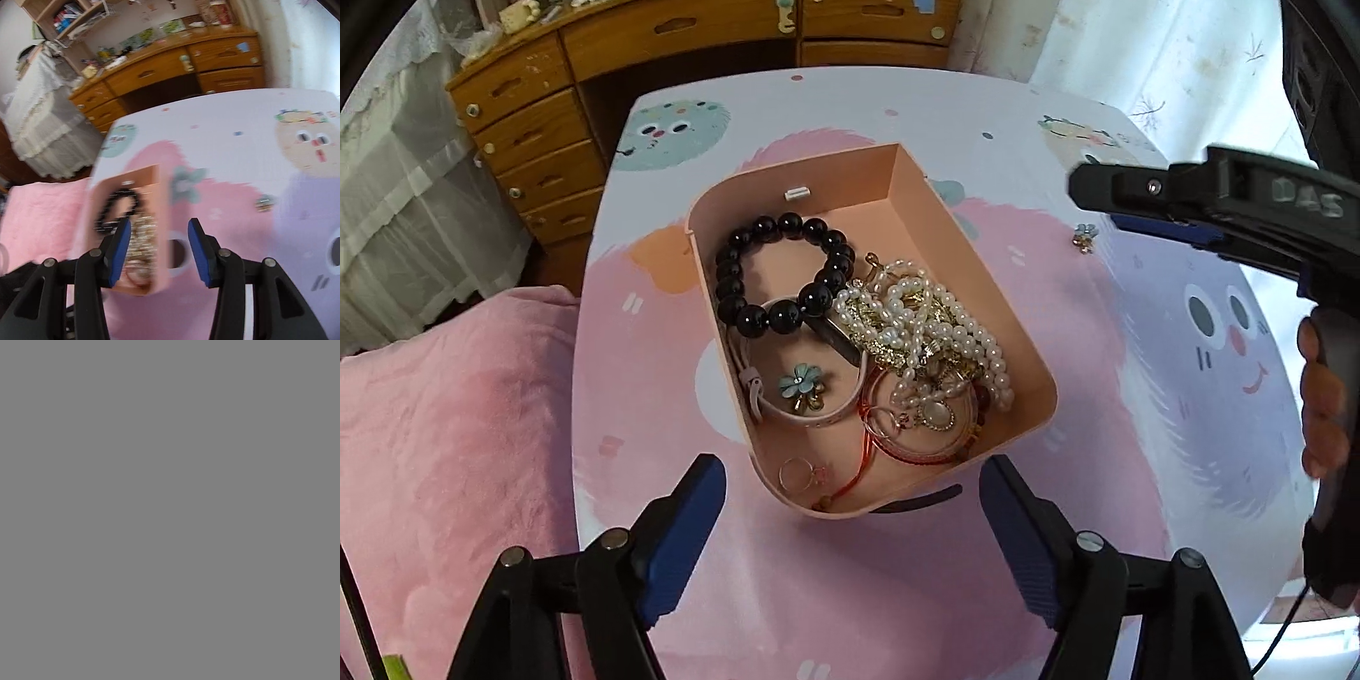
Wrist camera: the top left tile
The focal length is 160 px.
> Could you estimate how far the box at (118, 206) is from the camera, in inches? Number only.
10.9
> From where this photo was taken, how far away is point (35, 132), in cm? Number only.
105.5
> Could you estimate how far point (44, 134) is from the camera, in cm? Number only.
106.7
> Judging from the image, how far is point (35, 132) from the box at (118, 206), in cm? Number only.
144.4
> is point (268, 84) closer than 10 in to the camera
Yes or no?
No
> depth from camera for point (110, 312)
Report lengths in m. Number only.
0.169
